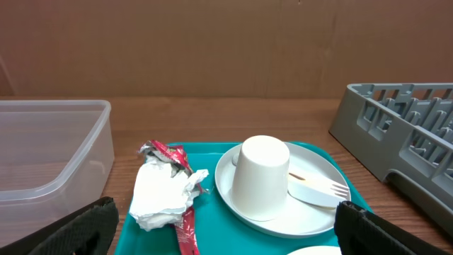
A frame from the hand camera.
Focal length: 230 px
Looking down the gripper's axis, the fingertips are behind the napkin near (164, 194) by 4.6 in.
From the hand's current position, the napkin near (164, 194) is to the left.
